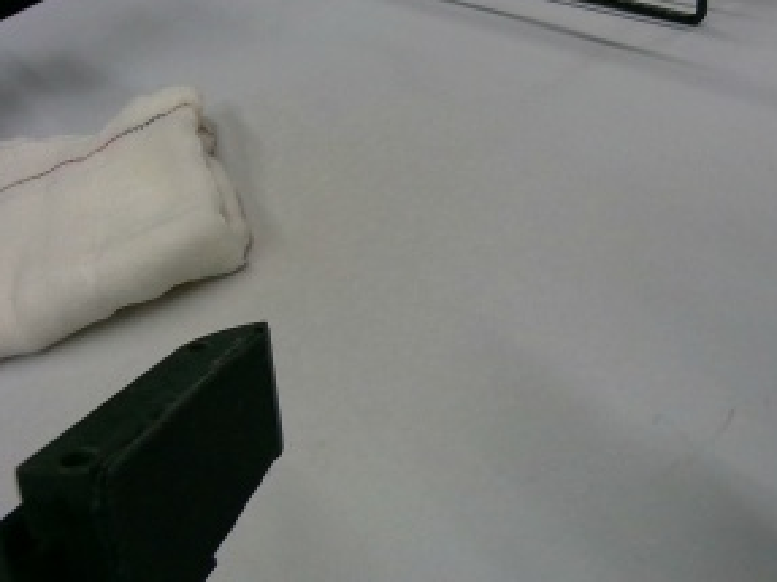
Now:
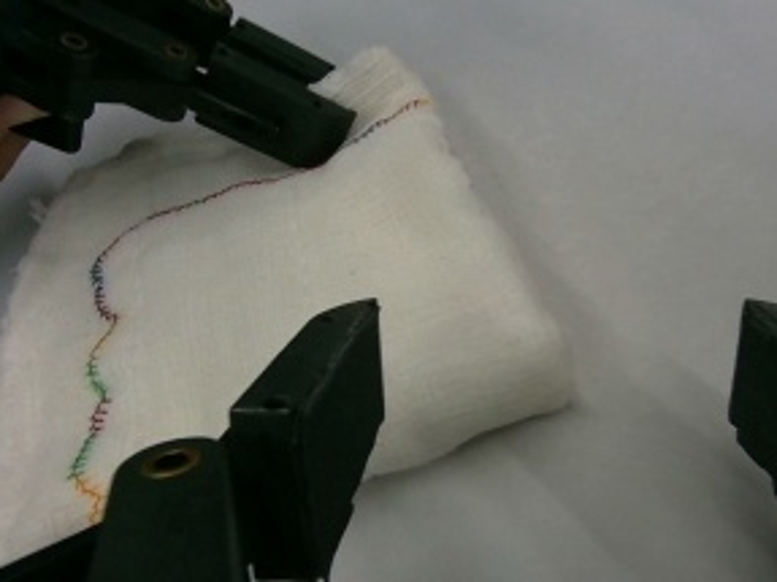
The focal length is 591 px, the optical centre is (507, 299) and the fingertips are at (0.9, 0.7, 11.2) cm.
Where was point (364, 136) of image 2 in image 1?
[146, 125]
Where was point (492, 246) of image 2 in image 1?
[205, 181]
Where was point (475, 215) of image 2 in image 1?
[198, 165]
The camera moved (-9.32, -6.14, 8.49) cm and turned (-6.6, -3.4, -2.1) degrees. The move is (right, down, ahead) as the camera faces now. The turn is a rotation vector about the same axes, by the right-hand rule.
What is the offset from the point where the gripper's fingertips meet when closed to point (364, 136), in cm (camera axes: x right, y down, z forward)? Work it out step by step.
Match in image 1: (146, 125)
Lens distortion: small
Corrected for the turn = (146, 125) rotated by (6.6, 3.4, 2.1) degrees = (186, 43)
Shift in x = 186 - 364 = -178 px
Pixels from centre = 186 - 507 = -321 px
Depth = (focal length · move right - pixels from centre · move ahead) / shift = (591 · (-9.32) - (-321) · 8.49) / (-178) = (-5508.12 - (-2725.29)) / (-178) = -2782.83 / (-178) = 15.6 cm
Right of the camera = (x - centre x) · depth / focal length = (364 - 507) · 15.6 / 591 = -3.8 cm
Down from the camera = (y - centre y) · depth / focal length = (136 - 299) · 15.6 / 591 = -4.3 cm
From the fingertips = (right, down, depth) - fingertips = (-3.8, -4.3, 15.6) - (0.9, 0.7, 11.2) = (-4.7, -5.0, 4.4) cm
Would the fingertips close on that exact spot? no
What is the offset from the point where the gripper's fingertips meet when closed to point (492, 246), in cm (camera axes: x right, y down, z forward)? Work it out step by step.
Match in image 1: (205, 181)
Lens distortion: small
Corrected for the turn = (205, 181) rotated by (6.6, 3.4, 2.1) degrees = (245, 102)
Shift in x = 245 - 492 = -247 px
Pixels from centre = 245 - 507 = -262 px
Depth = (focal length · move right - pixels from centre · move ahead) / shift = (591 · (-9.32) - (-262) · 8.49) / (-247) = (-5508.12 - (-2224.38)) / (-247) = -3283.74 / (-247) = 13.3 cm
Right of the camera = (x - centre x) · depth / focal length = (492 - 507) · 13.3 / 591 = -0.3 cm
Down from the camera = (y - centre y) · depth / focal length = (246 - 299) · 13.3 / 591 = -1.2 cm
From the fingertips = (right, down, depth) - fingertips = (-0.3, -1.2, 13.3) - (0.9, 0.7, 11.2) = (-1.2, -1.9, 2.1) cm
Would the fingertips close on that exact spot? no
